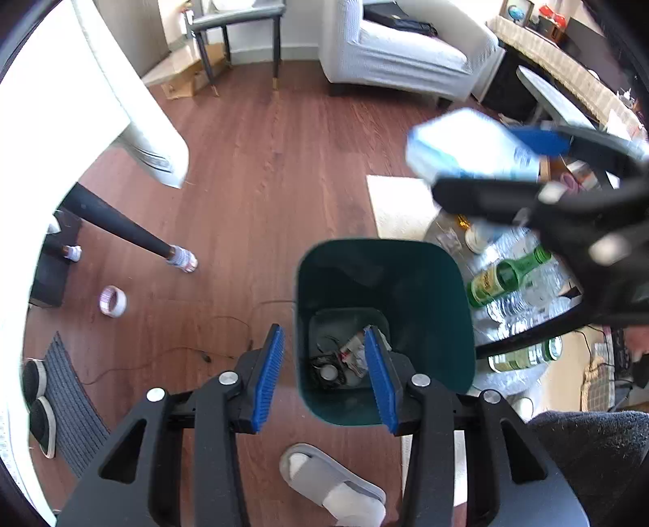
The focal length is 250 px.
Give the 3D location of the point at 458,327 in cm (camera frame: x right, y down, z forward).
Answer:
(18.8, 8.1, 30.1)

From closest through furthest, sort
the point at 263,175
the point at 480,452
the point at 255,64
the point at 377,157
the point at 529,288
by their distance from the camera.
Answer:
1. the point at 480,452
2. the point at 529,288
3. the point at 263,175
4. the point at 377,157
5. the point at 255,64

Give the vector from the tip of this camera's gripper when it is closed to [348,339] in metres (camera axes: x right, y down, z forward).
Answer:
(0.058, 0.121, 0.406)

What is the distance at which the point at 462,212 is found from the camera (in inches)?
3.21

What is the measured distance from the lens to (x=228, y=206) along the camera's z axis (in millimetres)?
661

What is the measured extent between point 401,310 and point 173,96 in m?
1.481

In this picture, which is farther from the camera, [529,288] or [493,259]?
[493,259]

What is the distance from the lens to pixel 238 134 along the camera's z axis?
2.600 feet

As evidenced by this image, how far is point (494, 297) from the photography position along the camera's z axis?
0.375 metres

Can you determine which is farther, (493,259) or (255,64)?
(255,64)

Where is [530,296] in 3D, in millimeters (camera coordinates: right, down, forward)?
(363, 49, 319)

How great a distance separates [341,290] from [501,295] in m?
0.304

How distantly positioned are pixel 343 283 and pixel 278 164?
0.494 m

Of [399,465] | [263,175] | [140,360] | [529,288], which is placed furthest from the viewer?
[263,175]

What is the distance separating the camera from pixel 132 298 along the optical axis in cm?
53.6

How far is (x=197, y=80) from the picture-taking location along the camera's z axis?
901 millimetres

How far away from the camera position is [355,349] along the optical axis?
50.3 cm

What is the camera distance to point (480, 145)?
9.4 cm

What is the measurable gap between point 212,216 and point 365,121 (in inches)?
26.88

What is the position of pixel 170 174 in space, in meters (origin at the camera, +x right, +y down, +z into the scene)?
(-0.224, -0.139, 0.299)

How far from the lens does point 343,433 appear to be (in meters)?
0.455

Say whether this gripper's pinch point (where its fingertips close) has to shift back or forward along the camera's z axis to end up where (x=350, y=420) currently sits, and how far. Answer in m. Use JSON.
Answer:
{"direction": "forward", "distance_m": 0.111}

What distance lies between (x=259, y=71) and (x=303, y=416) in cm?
157.4

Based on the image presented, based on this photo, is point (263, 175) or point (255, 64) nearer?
point (263, 175)

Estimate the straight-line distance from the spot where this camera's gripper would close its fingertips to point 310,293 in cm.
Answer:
29.0

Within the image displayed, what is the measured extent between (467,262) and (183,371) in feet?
2.271

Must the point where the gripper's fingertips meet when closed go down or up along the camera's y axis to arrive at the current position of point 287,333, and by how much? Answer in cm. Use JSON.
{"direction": "down", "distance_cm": 11.0}
